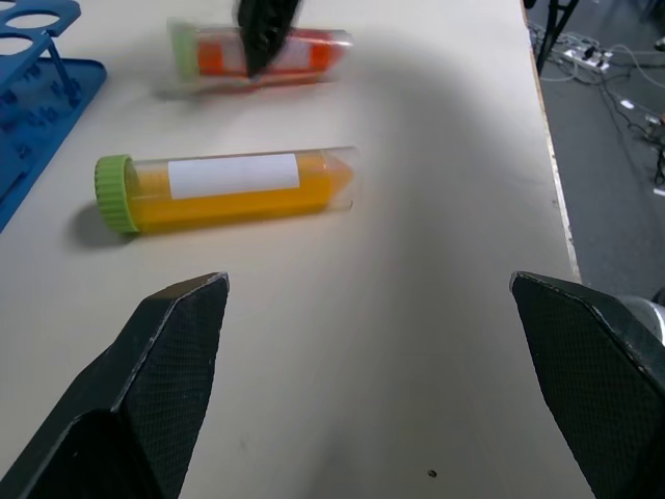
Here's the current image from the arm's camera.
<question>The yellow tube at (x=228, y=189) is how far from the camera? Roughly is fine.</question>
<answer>19 centimeters</answer>
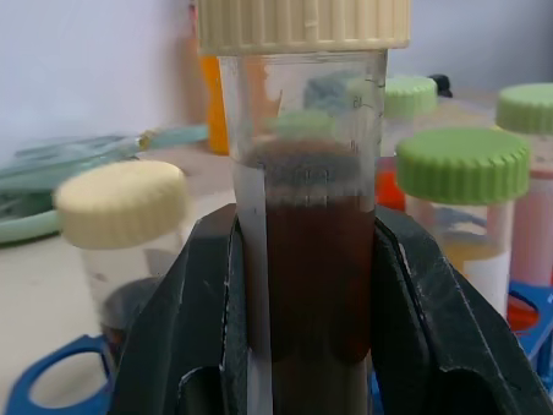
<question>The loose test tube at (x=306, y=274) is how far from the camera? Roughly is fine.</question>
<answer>8 centimeters</answer>
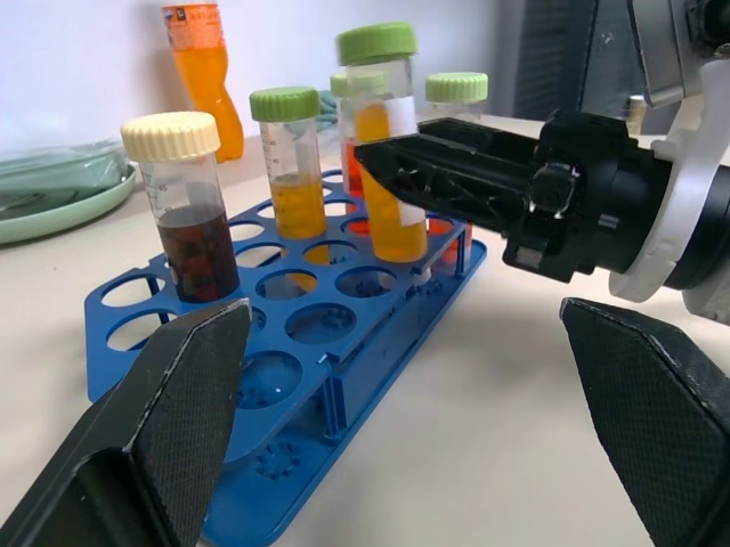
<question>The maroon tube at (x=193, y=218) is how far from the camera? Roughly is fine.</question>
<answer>18 centimeters</answer>
